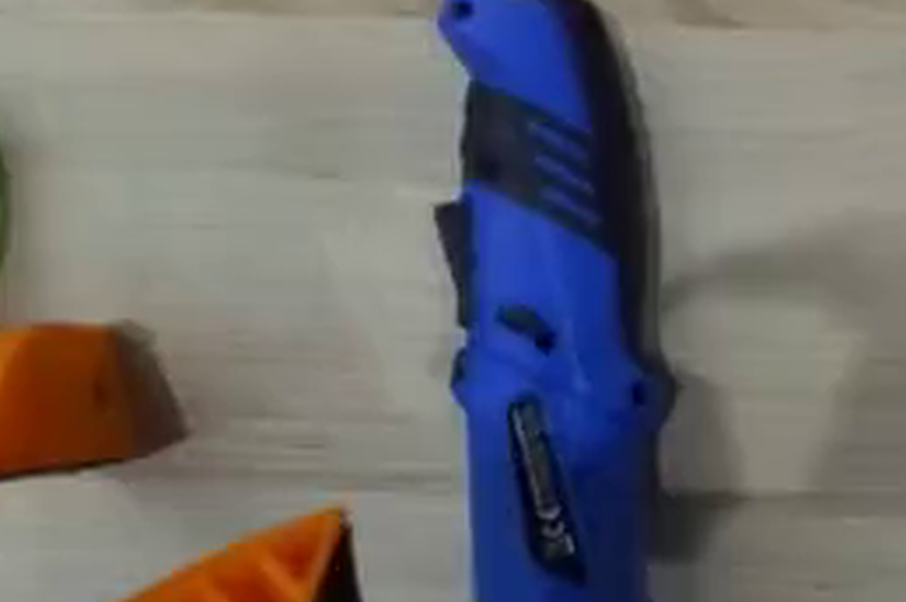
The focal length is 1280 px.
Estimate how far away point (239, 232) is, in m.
0.372
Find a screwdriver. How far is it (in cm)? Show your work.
Position in the image: (547, 397)
Opposite edges: (461, 408), (670, 390)
Size in the image = √((670 - 461)² + (408 - 390)²) = 210 px
Physical size ≈ 5.6 cm
Depth = focal length × physical size / size in the image = 1280 × 5.6 / 210 = 34.1 cm
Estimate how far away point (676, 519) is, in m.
0.373
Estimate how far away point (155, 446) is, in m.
0.378
